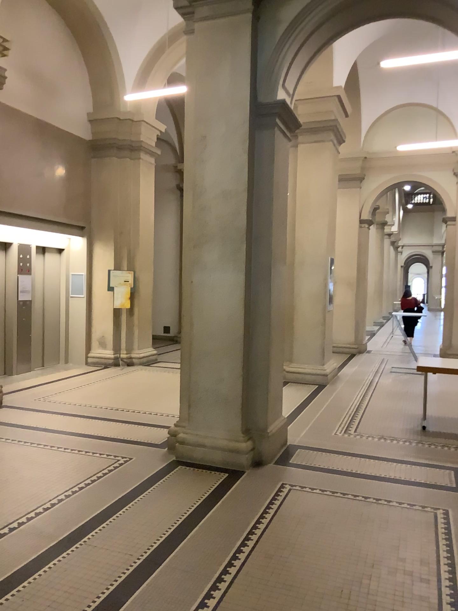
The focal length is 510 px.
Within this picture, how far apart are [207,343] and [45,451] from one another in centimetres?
176

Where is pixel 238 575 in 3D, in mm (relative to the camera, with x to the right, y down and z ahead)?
(58, 1521, 2795)

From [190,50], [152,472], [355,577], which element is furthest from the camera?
[190,50]

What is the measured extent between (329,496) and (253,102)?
332 centimetres

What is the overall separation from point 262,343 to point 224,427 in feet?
2.70

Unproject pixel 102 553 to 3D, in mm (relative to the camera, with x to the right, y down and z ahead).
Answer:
(-732, 1487, 2961)

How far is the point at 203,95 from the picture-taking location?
4.57 meters

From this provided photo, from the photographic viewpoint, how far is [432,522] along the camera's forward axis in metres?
3.42

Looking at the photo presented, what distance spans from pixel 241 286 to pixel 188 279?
54 centimetres

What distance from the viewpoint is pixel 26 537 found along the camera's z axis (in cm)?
312

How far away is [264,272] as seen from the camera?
454cm

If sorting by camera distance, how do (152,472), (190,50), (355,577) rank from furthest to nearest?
(190,50), (152,472), (355,577)

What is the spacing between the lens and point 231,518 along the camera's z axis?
3.44m

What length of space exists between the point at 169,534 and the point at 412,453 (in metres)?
2.59

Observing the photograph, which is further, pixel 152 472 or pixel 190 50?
pixel 190 50

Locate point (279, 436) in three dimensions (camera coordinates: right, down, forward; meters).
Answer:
(0.48, 1.30, 4.77)

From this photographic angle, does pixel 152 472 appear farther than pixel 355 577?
Yes

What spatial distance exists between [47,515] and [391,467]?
111 inches

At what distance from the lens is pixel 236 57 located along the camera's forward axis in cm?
443

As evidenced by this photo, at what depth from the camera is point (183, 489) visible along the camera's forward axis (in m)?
3.89

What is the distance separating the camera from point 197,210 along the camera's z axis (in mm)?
4598

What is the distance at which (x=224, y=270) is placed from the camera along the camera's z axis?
4508 millimetres
